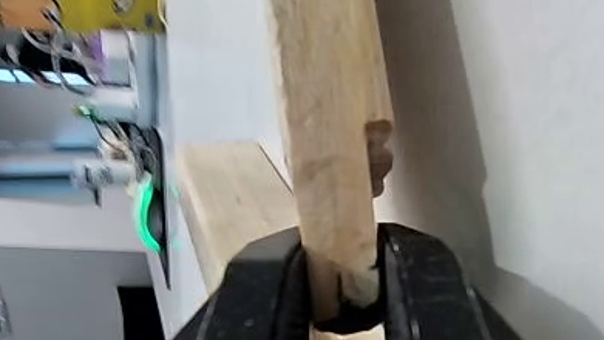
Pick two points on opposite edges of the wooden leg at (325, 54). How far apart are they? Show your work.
Real size ≈ 2.0 cm
Edge pixels: (279, 61), (382, 47)
Size in pixels = √((382 − 279)² + (61 − 47)²) = 104 px
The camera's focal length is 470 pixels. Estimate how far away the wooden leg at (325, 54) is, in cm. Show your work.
Depth = focal length × real size ÷ size in pixels = 470 × 2.0 ÷ 104 = 9.0 cm
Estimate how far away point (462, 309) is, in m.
0.068
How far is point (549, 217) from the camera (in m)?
0.082
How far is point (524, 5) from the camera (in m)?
0.083
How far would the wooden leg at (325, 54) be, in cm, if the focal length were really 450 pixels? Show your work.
Depth = focal length × real size ÷ size in pixels = 450 × 2.0 ÷ 104 = 8.7 cm
